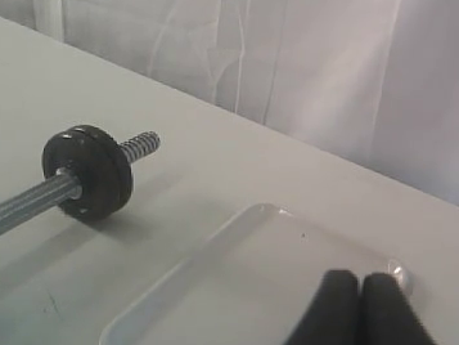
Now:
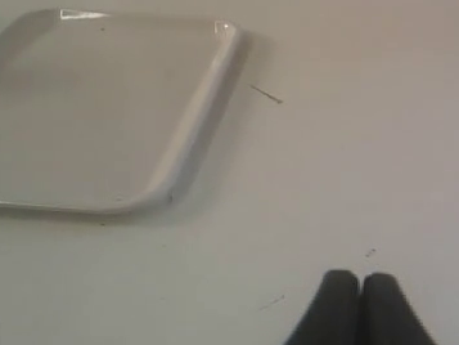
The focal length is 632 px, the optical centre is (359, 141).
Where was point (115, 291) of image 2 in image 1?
out of view
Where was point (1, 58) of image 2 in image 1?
[228, 244]
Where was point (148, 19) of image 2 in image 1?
[340, 234]
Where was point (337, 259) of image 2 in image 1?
out of view
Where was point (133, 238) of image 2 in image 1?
out of view
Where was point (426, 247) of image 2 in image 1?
out of view
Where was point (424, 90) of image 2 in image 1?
out of view
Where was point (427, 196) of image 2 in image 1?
out of view
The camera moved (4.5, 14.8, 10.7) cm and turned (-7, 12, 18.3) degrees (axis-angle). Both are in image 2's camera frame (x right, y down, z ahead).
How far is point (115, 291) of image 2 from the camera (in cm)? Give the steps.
Match in image 1: out of view, so can't triangulate
Estimated depth ~ 30.9 cm
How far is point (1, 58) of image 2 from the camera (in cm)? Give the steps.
Match in image 1: (228, 244)
Lens distortion: small
Corrected for the turn = (228, 244) rotated by (7, -12, -18.3) degrees = (117, 230)
Shift in y = 230 - 58 = 172 px
Pixels from centre = 230 - 141 = 89 px
Depth = (focal length * move down - pixels from centre * move ahead) / shift = (632 * 14.8 - 89 * 10.7) / 172 = (9353.6 - 952.3) / 172 = 8401.3 / 172 = 48.8 cm
